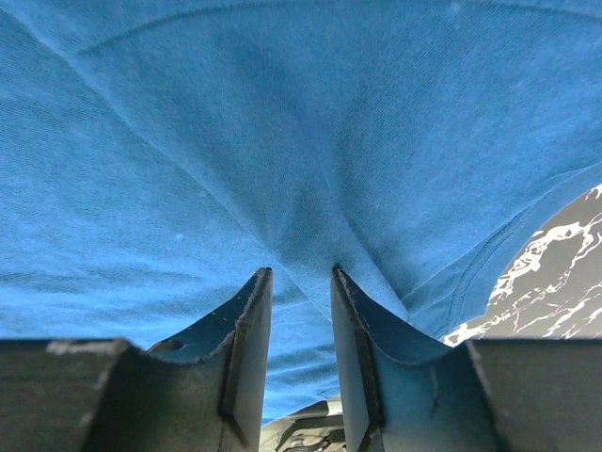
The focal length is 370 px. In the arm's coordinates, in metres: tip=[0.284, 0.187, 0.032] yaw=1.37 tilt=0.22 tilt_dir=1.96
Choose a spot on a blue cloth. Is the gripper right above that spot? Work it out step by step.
Blue cloth: at (193, 143)
Going straight down, the gripper lands at: (294, 251)
Gap right in the picture: about -0.032 m
Gap up in the picture: about 0.055 m
Picture right, in the arm's axes = (cos(yaw), sin(yaw)) = (cos(1.37), sin(1.37)) = (0.199, 0.980)
Picture up, in the arm's axes = (-sin(yaw), cos(yaw)) = (-0.980, 0.199)
Move = gap right * picture right + gap up * picture up = -0.032 * (0.199, 0.980) + 0.055 * (-0.980, 0.199) = (-0.060, -0.020) m
Goal = tip + move = (0.284, 0.187) + (-0.060, -0.020) = (0.224, 0.167) m
Length of the move = sqrt((-0.060)^2 + (-0.020)^2) = 0.063 m
Lined up (within 0.02 m)? 0.063 >= 0.02, so no
